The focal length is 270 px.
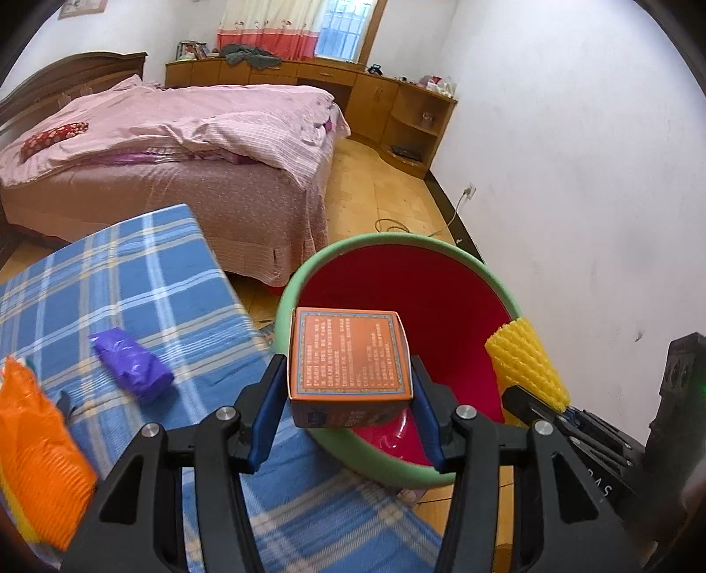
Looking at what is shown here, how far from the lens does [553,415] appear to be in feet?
0.392

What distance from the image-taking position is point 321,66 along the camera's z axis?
207.3 cm

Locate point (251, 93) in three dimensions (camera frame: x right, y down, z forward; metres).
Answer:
(-0.598, -1.204, 1.242)

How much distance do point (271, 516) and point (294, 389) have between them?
0.099 metres

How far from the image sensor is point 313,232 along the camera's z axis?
73.3cm

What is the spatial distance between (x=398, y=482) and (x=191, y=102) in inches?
64.58

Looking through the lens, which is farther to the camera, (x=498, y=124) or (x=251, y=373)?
(x=498, y=124)

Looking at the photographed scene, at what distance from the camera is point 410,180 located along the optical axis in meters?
2.146

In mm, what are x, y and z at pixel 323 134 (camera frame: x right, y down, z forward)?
(-96, -566, 861)

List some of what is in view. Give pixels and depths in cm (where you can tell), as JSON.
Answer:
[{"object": "bed", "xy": [176, 146], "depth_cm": 57.0}, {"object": "purple wrapper", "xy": [132, 365], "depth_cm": 12.5}, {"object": "bin", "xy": [309, 273], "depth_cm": 22.0}, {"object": "orange box", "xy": [350, 358], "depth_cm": 10.6}, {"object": "orange net", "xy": [35, 458]}, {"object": "table", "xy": [132, 273], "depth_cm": 20.1}]

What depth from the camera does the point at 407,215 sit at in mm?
1642

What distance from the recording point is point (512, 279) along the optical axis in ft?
3.410

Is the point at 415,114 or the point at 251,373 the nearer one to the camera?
the point at 251,373

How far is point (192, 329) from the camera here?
185 mm

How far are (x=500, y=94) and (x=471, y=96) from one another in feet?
1.314

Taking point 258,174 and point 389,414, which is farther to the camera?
point 258,174

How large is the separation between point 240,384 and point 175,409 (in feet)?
0.166

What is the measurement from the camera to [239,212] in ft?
2.159
